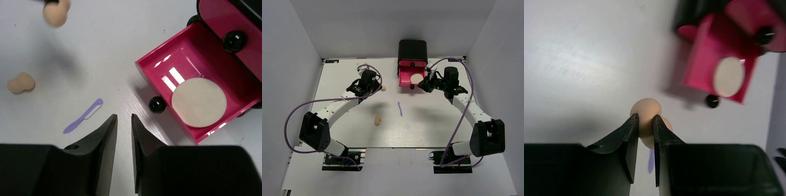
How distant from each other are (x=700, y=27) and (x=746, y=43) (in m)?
0.14

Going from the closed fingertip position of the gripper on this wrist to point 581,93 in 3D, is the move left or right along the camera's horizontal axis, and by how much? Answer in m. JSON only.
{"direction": "left", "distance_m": 0.115}

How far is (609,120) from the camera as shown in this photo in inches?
11.77

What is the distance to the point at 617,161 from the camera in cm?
6.7

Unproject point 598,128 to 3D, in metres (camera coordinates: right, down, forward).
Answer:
(-0.096, 0.053, 0.290)

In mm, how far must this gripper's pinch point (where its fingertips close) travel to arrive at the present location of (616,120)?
170

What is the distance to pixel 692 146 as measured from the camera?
0.03 meters

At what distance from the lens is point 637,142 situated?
140 mm

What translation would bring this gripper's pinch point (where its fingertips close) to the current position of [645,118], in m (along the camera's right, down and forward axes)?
(0.000, 0.000, -0.009)

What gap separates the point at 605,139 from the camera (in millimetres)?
88

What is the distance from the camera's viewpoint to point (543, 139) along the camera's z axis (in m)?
0.25

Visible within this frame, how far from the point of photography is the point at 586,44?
0.27 m

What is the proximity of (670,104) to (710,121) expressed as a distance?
0.471ft

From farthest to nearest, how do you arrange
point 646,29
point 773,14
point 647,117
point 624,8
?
point 646,29
point 624,8
point 773,14
point 647,117

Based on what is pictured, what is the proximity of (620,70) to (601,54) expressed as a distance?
0.04 meters

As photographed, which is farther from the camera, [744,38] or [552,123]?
[744,38]

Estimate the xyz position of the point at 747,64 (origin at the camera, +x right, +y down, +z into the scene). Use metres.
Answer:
(0.220, -0.081, 0.367)

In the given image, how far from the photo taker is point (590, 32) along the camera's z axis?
27.5 cm

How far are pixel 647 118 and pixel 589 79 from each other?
0.593 ft

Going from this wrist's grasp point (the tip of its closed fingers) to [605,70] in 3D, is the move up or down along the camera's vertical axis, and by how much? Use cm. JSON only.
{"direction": "up", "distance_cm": 6.9}

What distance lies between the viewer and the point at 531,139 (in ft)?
0.79

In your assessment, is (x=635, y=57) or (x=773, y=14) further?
(x=635, y=57)

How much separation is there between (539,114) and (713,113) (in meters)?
0.40

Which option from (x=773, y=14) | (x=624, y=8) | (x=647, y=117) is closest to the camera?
(x=647, y=117)

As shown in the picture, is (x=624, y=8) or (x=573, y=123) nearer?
(x=573, y=123)

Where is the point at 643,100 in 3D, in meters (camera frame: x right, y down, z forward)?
(-0.008, 0.001, 0.153)

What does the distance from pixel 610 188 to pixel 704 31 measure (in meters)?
0.28
